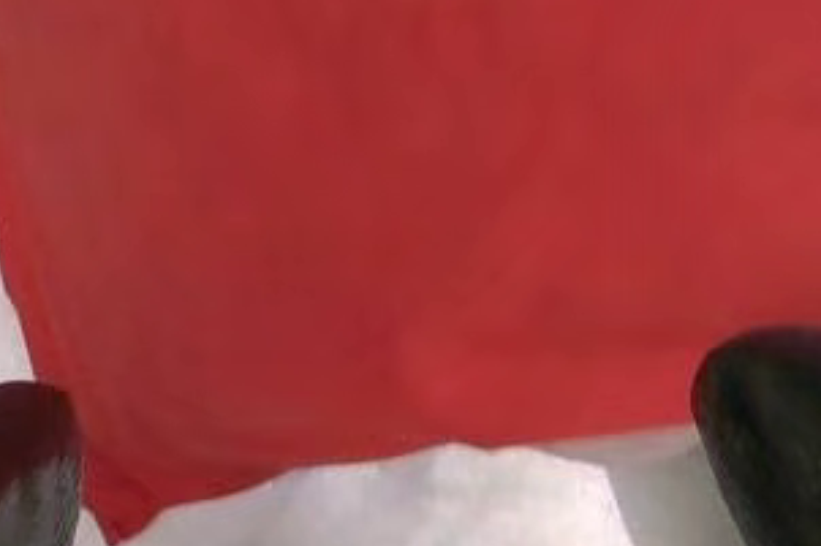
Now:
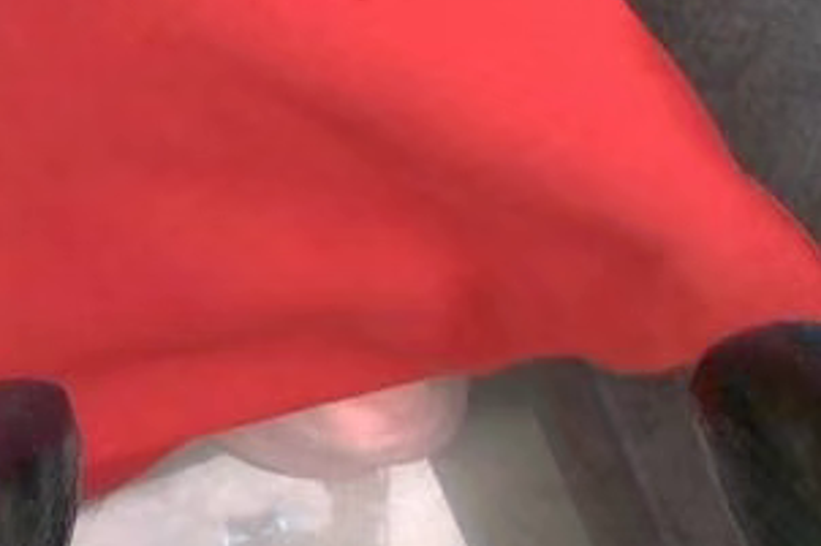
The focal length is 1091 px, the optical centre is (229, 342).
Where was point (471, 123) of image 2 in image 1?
out of view
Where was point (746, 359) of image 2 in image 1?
on the gripper
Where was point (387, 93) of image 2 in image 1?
out of view
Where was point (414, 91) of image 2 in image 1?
out of view
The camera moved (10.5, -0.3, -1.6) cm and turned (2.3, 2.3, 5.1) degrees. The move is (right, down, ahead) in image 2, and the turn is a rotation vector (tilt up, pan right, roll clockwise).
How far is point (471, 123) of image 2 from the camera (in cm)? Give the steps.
Match in image 1: out of view, so can't triangulate
Estimated depth ≈ 17.6 cm
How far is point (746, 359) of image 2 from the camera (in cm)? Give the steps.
Match in image 1: it moves with the camera, so can't triangulate
Estimated depth ≈ 9.1 cm
